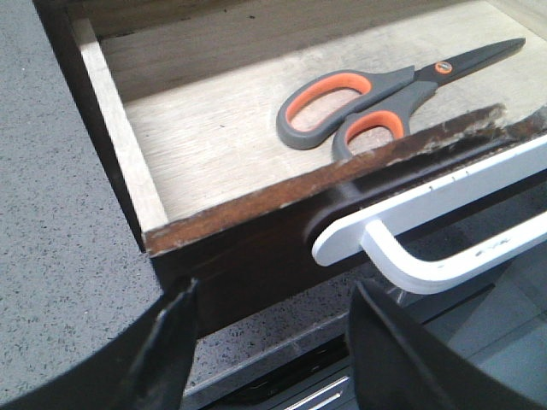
Q1. Suppose the scissors was the goal and the gripper had been traveling to the right as the camera sees it. Has it overshot or stopped short?
A1. Stopped short

Q2. To back off from the scissors, should the gripper head left or right in the camera's view?
A2. Left

Q3. After a quarter turn to the left, which edge would the white handle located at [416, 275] be closer to, the top or bottom?
A3. Top

Q4. Left or right: which direction should I push the white handle to widen its gap from the photo's centre line?
A4. Right

Q5. In OpenGL-style texture coordinates with v = 0 at the bottom of the image, which has the smaller v, the white handle or the scissors?
A5. The white handle

